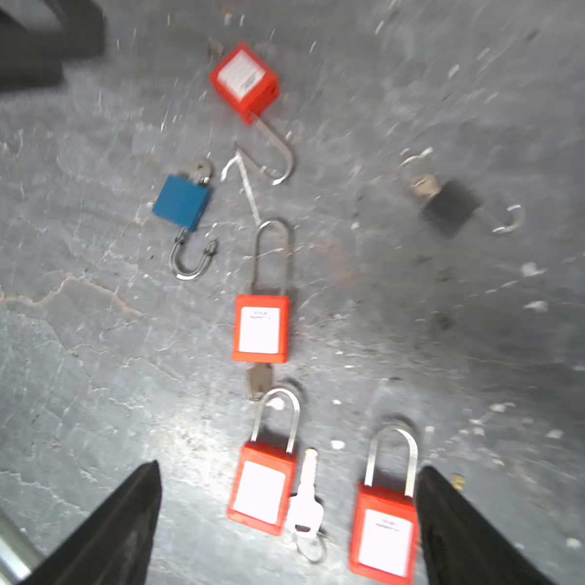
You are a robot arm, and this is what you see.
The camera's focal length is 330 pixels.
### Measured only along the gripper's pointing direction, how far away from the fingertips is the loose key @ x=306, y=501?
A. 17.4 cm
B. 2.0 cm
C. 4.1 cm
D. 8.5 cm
D

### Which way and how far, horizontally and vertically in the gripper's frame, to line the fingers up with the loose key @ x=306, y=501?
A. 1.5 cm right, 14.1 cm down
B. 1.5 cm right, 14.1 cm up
A

